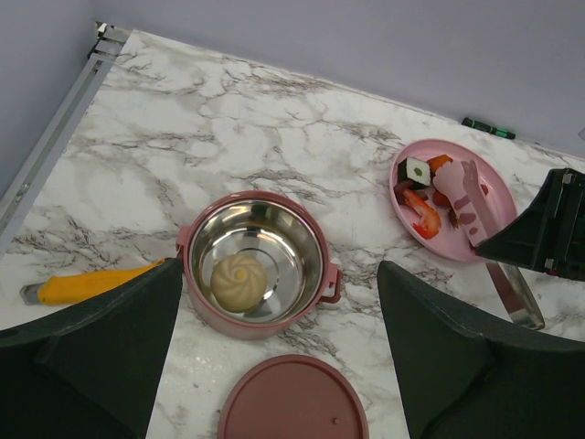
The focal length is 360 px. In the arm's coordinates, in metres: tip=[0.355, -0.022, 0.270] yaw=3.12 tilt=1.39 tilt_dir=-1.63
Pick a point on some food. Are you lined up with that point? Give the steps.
Food: at (239, 276)
Spot straight below the gripper: (231, 360)
Offset right in the image ≈ -0.003 m
Offset up in the image ≈ 0.074 m
Image right, in the arm's axes = (cos(yaw), sin(yaw)) = (cos(3.12), sin(3.12)) = (-1.000, 0.022)
Image up, in the arm's axes = (-sin(yaw), cos(yaw)) = (-0.022, -1.000)
Move = offset right * image right + offset up * image up = -0.003 * (-1.000, 0.022) + 0.074 * (-0.022, -1.000) = (0.001, -0.074) m
Target = tip + move = (0.355, -0.022) + (0.001, -0.074) = (0.356, -0.096) m
Length of the move = sqrt(0.001^2 + (-0.074)^2) = 0.074 m
Lined up (within 0.02 m)? 0.074 >= 0.02, so no
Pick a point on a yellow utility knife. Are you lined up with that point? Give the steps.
Yellow utility knife: at (61, 290)
Spot straight below the gripper: (231, 360)
Offset right in the image ≈ -0.170 m
Offset up in the image ≈ 0.055 m
Image right, in the arm's axes = (cos(yaw), sin(yaw)) = (cos(3.12), sin(3.12)) = (-1.000, 0.022)
Image up, in the arm's axes = (-sin(yaw), cos(yaw)) = (-0.022, -1.000)
Move = offset right * image right + offset up * image up = -0.170 * (-1.000, 0.022) + 0.055 * (-0.022, -1.000) = (0.169, -0.059) m
Target = tip + move = (0.355, -0.022) + (0.169, -0.059) = (0.524, -0.081) m
Length of the move = sqrt(0.169^2 + (-0.059)^2) = 0.179 m
Lined up (within 0.02 m)? 0.179 >= 0.02, so no
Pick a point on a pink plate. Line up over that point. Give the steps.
Pink plate: at (450, 244)
Spot straight below the gripper: (231, 360)
Offset right in the image ≈ 0.282 m
Offset up in the image ≈ 0.158 m
Image right, in the arm's axes = (cos(yaw), sin(yaw)) = (cos(3.12), sin(3.12)) = (-1.000, 0.022)
Image up, in the arm's axes = (-sin(yaw), cos(yaw)) = (-0.022, -1.000)
Move = offset right * image right + offset up * image up = 0.282 * (-1.000, 0.022) + 0.158 * (-0.022, -1.000) = (-0.285, -0.152) m
Target = tip + move = (0.355, -0.022) + (-0.285, -0.152) = (0.070, -0.174) m
Length of the move = sqrt((-0.285)^2 + (-0.152)^2) = 0.323 m
Lined up before the move (within 0.02 m)? 0.323 >= 0.02, so no
